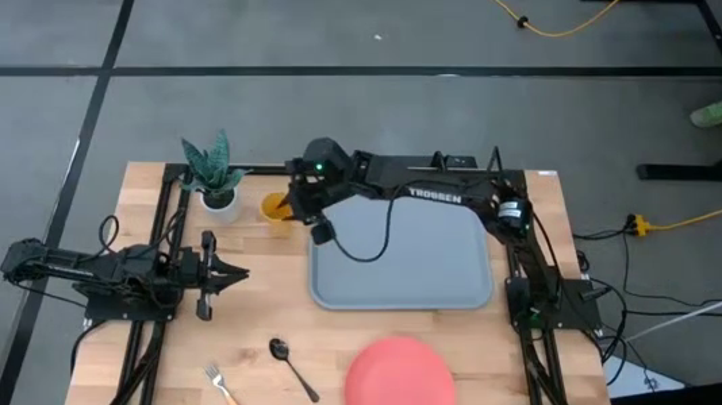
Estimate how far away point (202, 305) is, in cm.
83.2
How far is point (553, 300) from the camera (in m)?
0.91
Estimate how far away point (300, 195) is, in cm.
81.6
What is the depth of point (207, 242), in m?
0.88
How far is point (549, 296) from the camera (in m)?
0.90
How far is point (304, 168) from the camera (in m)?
0.89
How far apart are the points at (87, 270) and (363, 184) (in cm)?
57.4
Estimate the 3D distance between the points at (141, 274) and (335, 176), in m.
0.40
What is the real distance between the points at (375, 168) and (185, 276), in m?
0.41
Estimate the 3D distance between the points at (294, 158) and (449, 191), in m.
0.32
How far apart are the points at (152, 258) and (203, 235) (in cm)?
12.4
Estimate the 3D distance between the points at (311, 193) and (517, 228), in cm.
37.6
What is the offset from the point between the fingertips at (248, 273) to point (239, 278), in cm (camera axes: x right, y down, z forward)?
-1.5, 1.1, -0.7
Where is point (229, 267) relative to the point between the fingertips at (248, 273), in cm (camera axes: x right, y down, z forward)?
-3.7, -1.2, -0.9
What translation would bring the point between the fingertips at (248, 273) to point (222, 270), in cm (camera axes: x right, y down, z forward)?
-5.4, -0.5, 0.1
